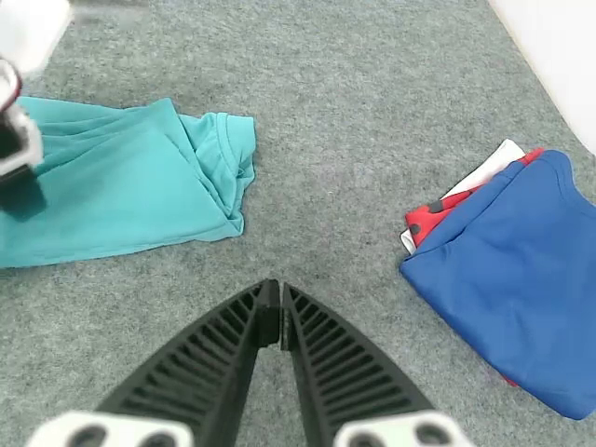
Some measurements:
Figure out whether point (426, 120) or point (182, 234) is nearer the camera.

point (182, 234)

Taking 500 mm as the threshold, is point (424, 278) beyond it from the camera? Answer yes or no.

no

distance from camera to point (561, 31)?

489 mm

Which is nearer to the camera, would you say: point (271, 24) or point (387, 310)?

point (387, 310)

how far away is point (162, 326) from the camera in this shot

263 mm

